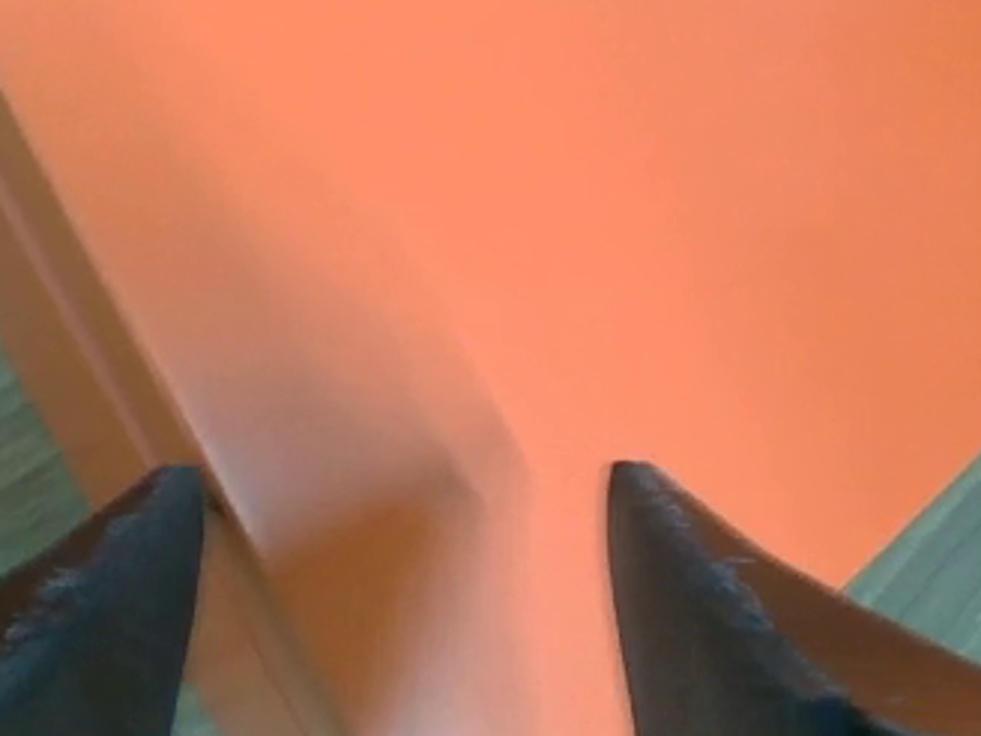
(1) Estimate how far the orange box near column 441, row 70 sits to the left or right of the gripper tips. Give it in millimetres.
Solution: Right by 6 millimeters.
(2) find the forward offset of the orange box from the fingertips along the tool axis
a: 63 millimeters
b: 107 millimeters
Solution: a
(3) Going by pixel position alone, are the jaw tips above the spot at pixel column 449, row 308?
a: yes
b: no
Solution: b
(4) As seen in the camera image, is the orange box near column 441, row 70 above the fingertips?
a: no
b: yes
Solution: b
